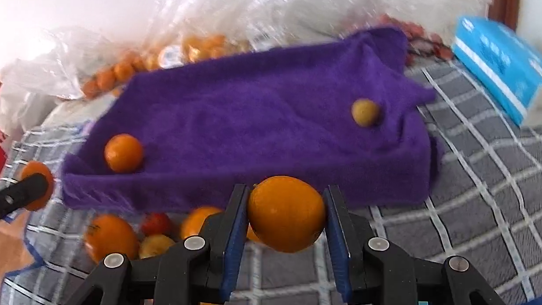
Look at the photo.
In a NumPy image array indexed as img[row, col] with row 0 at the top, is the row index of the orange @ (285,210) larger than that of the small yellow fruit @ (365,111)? yes
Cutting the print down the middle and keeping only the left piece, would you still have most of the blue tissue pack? no
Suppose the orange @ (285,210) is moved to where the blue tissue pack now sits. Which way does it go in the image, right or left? right
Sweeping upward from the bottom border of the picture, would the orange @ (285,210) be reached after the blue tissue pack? no
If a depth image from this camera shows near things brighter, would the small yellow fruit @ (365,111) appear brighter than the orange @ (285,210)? no
